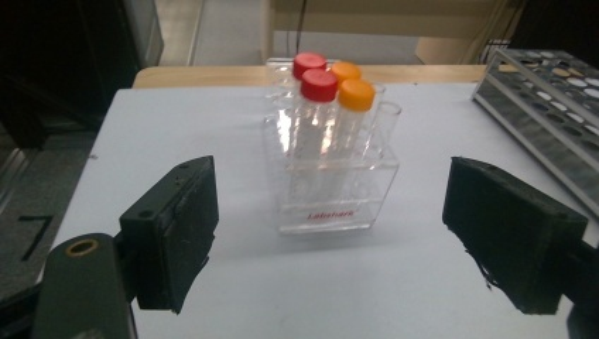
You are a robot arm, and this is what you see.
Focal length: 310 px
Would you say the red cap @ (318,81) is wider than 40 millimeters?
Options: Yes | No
No
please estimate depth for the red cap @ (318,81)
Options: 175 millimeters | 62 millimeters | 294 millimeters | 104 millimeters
175 millimeters
